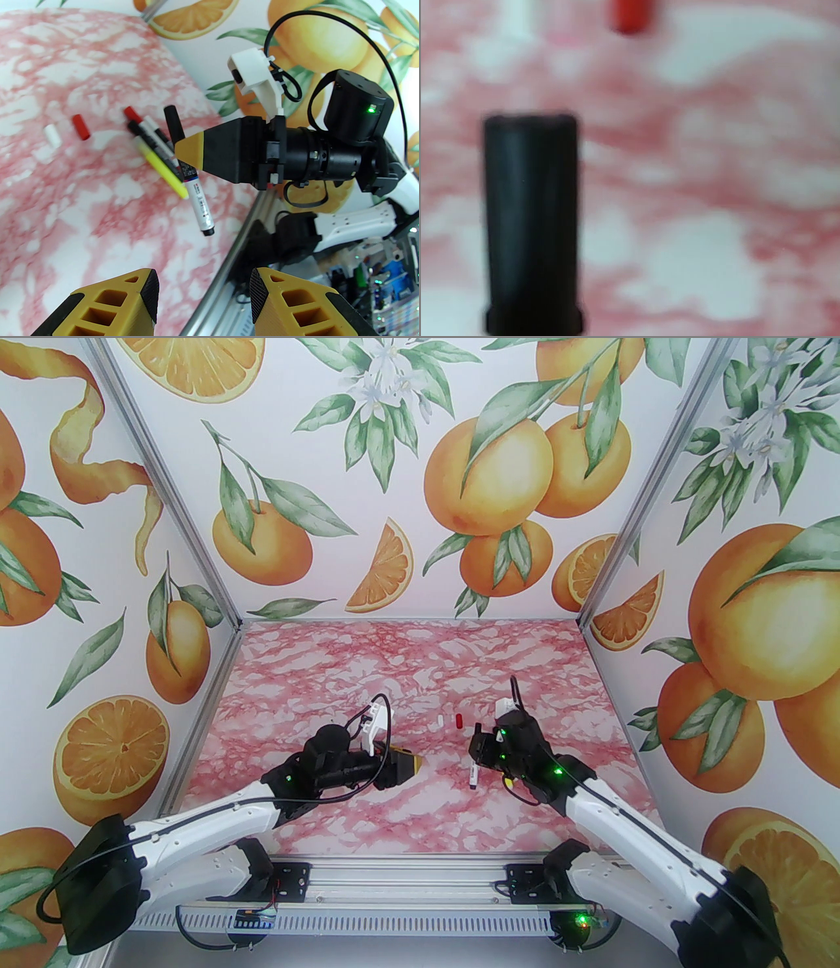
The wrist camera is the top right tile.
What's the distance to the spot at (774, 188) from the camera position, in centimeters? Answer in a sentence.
The camera sees the spot at (774, 188) at a depth of 19.3 centimeters.

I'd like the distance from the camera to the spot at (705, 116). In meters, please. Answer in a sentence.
The spot at (705, 116) appears at a camera distance of 0.203 meters.

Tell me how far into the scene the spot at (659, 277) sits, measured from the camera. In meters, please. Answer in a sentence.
The spot at (659, 277) is at a depth of 0.206 meters.

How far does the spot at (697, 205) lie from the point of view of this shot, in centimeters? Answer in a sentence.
Looking through the camera, the spot at (697, 205) is about 20.3 centimeters away.

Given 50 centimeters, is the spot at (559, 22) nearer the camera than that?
Yes

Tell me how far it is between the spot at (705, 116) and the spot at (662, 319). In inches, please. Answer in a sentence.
The real-world distance between the spot at (705, 116) and the spot at (662, 319) is approximately 3.1 inches.

